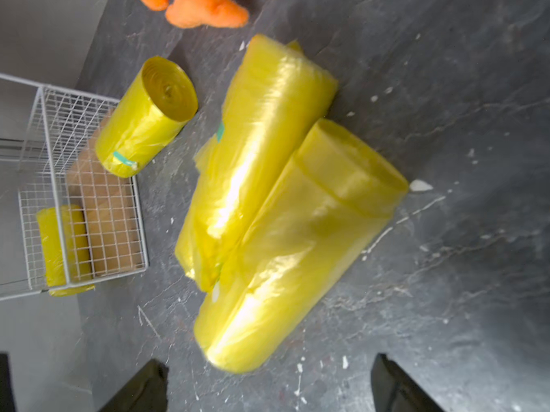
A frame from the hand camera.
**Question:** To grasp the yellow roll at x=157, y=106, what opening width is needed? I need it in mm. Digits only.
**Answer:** 52

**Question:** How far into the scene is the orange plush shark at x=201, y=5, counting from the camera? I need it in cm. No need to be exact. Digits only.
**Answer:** 17

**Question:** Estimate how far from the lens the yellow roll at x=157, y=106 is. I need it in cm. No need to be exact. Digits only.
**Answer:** 21

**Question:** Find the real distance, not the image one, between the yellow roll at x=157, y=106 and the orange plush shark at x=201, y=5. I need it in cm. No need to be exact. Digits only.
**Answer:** 7

